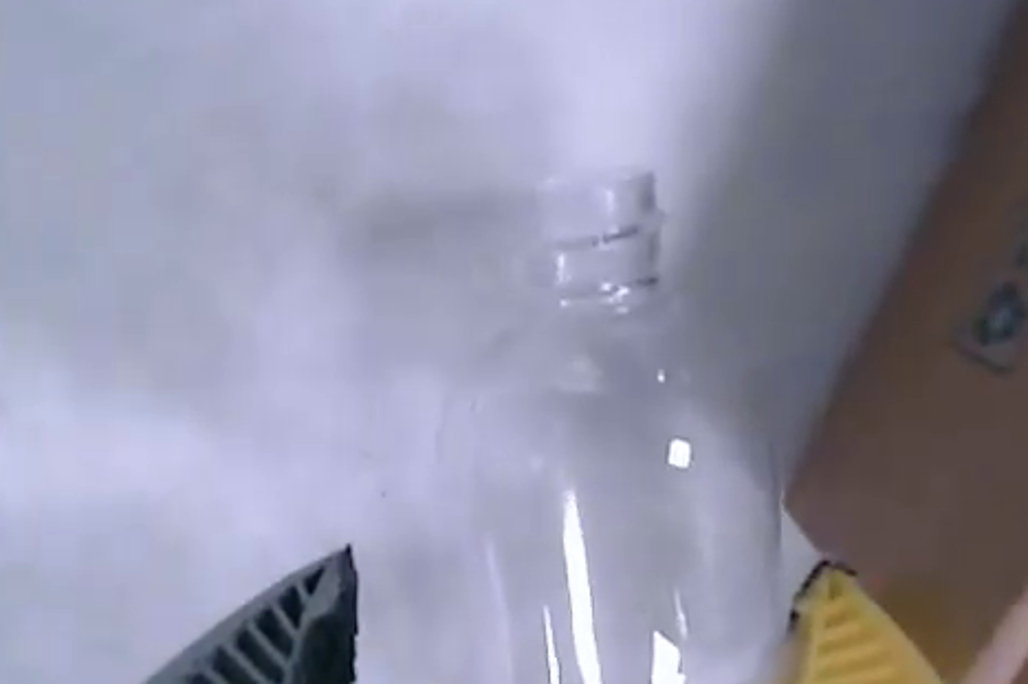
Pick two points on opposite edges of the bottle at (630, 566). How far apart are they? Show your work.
Real span ≈ 4.6 cm
Edges: (485, 587), (775, 546)
Span in pixels = sqrt((775 - 485)^2 + (587 - 546)^2) = 293 px
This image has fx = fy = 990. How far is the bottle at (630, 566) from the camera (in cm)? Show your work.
Depth = focal length * real span / span in pixels = 990 * 4.6 / 293 = 15.5 cm
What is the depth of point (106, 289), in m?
0.14
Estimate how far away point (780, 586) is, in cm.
15.8
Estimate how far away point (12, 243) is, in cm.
13.6
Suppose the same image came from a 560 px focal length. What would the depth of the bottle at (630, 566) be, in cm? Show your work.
Depth = focal length * real span / span in pixels = 560 * 4.6 / 293 = 8.8 cm
